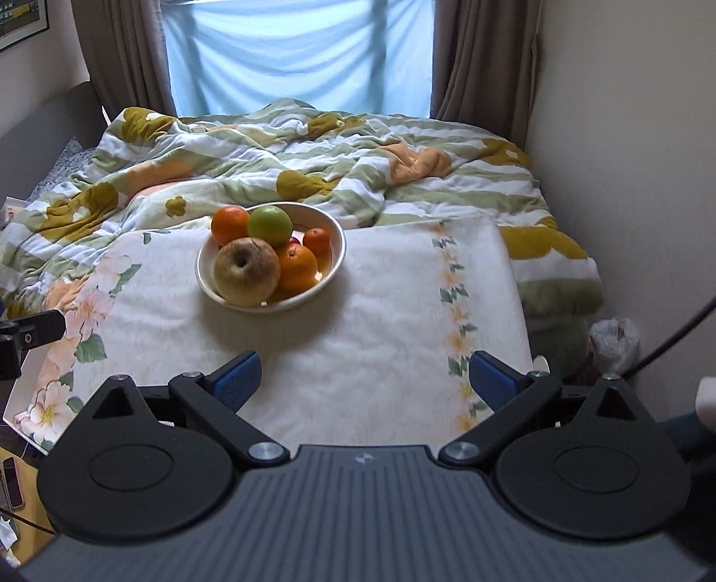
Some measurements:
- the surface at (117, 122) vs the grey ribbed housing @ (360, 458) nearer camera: grey ribbed housing @ (360, 458)
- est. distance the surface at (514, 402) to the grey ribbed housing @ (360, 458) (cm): 4.3
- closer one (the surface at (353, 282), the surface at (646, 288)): surface at (353, 282)
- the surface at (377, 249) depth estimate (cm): 45.1
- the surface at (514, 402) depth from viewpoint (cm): 7.4
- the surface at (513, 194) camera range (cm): 83.2
